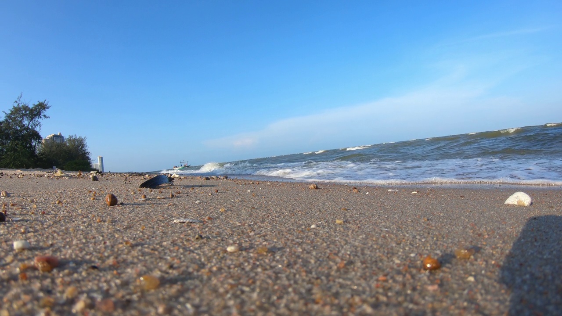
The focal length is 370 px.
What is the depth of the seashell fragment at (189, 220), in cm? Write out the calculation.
Edges: (173, 221), (202, 221)
True span ~ 3.0 cm
Apparent span = 202 - 173 = 29 px
Distance from the camera = focal length * true span / apparent span = 370 * 3.0 / 29 = 38.3 cm
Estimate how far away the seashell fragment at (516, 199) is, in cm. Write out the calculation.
Edges: (506, 199), (531, 202)
True span ~ 3.8 cm
Apparent span = sqrt((531 - 506)**2 + (202 - 199)**2) = 25 px
Distance from the camera = focal length * true span / apparent span = 370 * 3.8 / 25 = 56.2 cm
